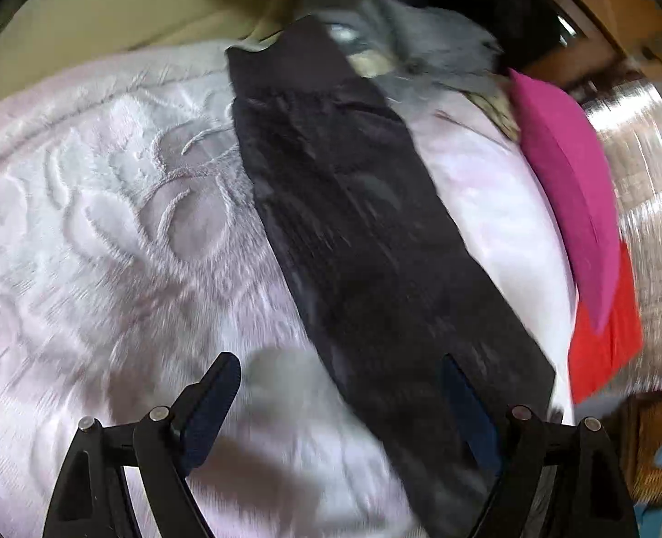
What's the camera-distance offset of the jacket seen at <363, 249> beyond the bedspread seen at <111, 240>?
It's 6.8 centimetres farther away.
What's the camera-distance offset of the spot at <485, 117> beyond the spot at <311, 398>?
It's 17.7 centimetres farther away.
What's the camera-distance offset of the spot at <457, 110> beyond the spot at <218, 192>?
It's 14.4 centimetres farther away.
What's the camera-distance offset of the spot at <548, 173> beyond the spot at <302, 503>?
It's 24.4 centimetres farther away.
How far away does the spot at <359, 391> sit from the point where this was shot?
Depth: 13.2 centimetres.
